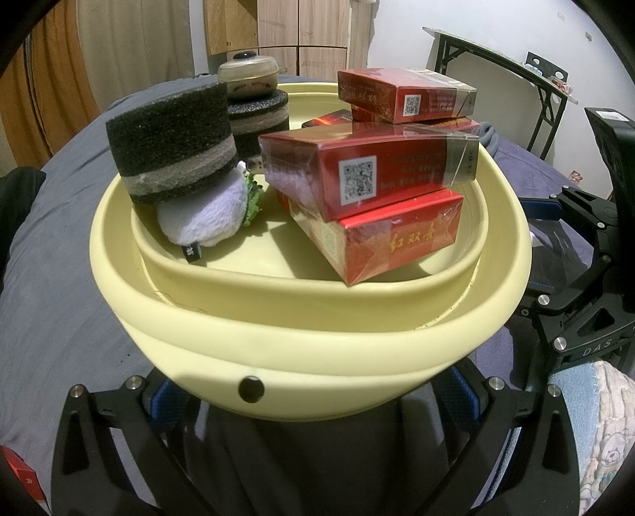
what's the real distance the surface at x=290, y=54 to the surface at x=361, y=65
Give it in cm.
60.1 centimeters
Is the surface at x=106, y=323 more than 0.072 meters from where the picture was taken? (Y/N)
Y
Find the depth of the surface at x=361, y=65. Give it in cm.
143.6 centimeters
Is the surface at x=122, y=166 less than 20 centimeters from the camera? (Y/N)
Y
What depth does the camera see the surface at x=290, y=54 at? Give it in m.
1.234 meters
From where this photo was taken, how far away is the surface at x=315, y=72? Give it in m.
1.309 meters
